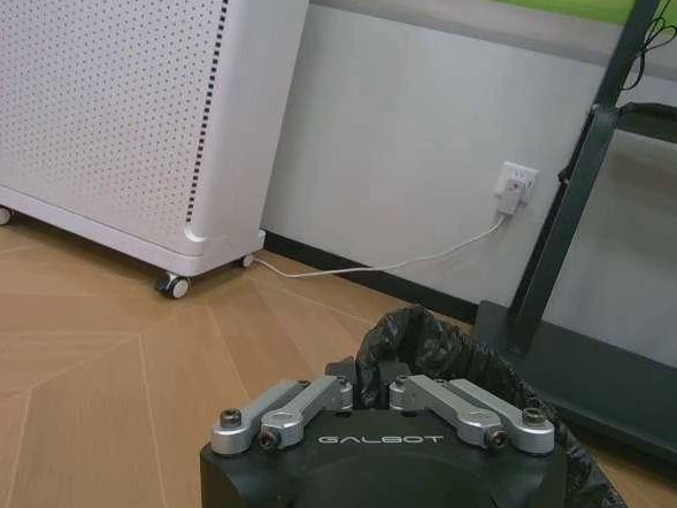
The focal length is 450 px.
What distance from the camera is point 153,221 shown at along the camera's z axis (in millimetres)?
902

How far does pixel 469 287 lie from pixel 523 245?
17.7cm

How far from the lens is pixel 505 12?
106.4cm

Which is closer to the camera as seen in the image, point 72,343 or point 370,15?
point 72,343

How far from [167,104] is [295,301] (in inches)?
19.94

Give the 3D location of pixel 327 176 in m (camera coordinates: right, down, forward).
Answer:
(-0.032, -0.216, 1.278)

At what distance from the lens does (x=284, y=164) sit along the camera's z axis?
1308 millimetres

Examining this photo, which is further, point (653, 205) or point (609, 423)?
point (653, 205)

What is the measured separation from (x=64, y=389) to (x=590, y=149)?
37.53 inches

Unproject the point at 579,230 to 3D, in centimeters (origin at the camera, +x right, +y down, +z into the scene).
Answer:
(59.1, -5.7, 109.9)

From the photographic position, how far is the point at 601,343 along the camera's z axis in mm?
1074

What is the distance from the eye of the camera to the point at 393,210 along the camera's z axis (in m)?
1.238

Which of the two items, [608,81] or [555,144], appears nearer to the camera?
[608,81]

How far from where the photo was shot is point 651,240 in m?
1.059

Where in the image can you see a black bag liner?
(433,343)

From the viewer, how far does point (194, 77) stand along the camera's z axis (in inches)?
31.90

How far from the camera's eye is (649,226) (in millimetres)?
1055

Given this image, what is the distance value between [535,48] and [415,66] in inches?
11.00
